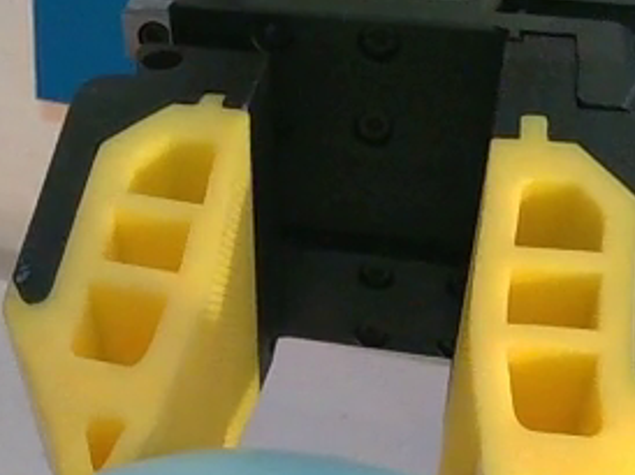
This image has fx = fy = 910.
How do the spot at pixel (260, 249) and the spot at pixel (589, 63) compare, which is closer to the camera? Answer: That would be the spot at pixel (589, 63).
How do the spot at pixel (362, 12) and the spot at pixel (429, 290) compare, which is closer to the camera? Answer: That would be the spot at pixel (362, 12).
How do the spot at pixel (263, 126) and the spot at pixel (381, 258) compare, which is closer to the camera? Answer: That would be the spot at pixel (263, 126).
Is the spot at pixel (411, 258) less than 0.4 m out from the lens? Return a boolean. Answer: True
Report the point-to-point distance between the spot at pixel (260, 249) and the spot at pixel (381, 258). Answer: Close to 0.023 m.
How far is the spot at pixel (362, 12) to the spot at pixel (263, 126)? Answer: Approximately 0.022 m.
